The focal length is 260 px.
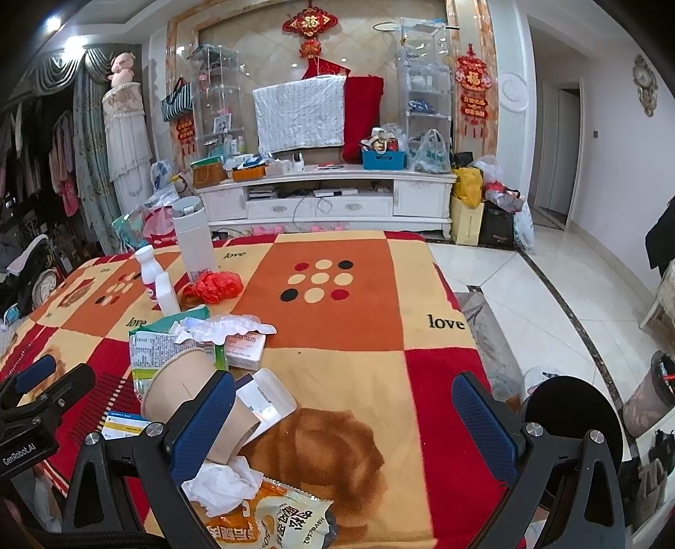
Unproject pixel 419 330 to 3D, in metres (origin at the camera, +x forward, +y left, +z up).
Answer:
(0.336, -0.106, -0.041)

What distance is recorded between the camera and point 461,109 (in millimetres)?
1401

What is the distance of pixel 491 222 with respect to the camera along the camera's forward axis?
158.2 centimetres

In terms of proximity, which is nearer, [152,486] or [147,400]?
[152,486]

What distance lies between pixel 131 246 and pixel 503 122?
3.438 metres

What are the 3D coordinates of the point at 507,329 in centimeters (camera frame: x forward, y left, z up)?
(99.9, -76.2, -13.3)

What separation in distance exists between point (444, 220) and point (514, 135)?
1.068 meters

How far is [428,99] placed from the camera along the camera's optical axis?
132.1 centimetres

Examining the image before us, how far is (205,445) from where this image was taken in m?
0.075

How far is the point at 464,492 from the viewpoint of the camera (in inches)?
6.43

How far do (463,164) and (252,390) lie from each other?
2.015m

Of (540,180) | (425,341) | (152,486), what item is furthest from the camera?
(540,180)

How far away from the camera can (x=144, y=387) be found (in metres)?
0.206

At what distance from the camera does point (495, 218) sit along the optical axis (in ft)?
5.111

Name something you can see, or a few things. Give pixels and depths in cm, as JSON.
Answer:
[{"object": "orange snack wrapper", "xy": [274, 515], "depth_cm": 12.5}]

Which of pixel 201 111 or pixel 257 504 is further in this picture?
pixel 201 111

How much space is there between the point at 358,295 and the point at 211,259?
0.903 ft

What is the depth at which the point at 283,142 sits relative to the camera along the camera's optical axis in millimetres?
1785
